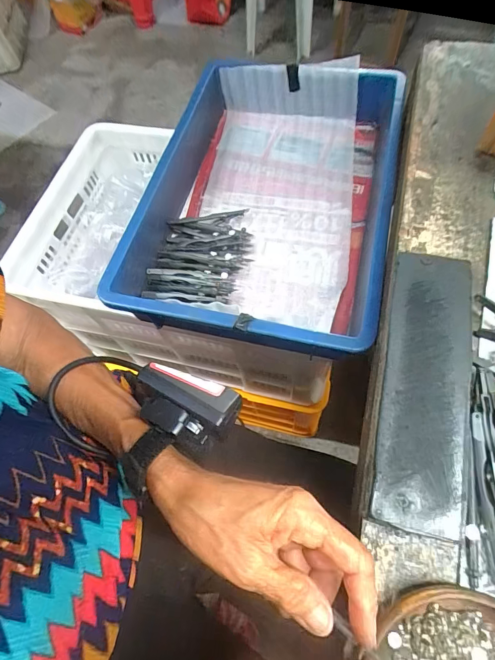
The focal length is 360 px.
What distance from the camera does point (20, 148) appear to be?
1.345 metres

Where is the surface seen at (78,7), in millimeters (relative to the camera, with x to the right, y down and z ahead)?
(-684, -1309, 1463)

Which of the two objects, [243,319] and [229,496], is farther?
[243,319]

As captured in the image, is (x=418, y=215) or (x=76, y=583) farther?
(x=418, y=215)

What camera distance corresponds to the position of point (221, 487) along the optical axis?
0.204m

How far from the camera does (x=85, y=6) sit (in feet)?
4.748

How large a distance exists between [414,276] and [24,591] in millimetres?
347

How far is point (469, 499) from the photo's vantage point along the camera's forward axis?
0.231 m

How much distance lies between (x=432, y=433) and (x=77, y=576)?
25.9cm

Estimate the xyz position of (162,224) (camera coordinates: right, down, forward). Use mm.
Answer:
(-114, -142, 482)

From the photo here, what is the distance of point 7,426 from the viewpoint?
0.744ft

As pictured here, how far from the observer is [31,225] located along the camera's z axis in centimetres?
54.6

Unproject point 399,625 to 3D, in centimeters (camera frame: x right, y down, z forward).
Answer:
(8.6, 16.8, 20.5)

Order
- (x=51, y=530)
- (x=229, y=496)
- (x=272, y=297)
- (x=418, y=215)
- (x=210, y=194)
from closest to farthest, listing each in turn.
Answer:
(x=229, y=496) → (x=51, y=530) → (x=418, y=215) → (x=272, y=297) → (x=210, y=194)

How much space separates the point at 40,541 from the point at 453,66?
0.602 m

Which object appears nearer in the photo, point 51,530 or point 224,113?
point 51,530

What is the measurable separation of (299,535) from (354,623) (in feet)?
0.165

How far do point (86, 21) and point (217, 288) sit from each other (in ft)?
5.670

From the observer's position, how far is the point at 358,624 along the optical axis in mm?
182

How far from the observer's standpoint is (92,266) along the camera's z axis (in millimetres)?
593

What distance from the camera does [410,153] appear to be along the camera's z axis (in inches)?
14.51

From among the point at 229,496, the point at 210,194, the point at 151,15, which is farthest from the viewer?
the point at 151,15

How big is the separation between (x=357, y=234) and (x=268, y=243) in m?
0.115
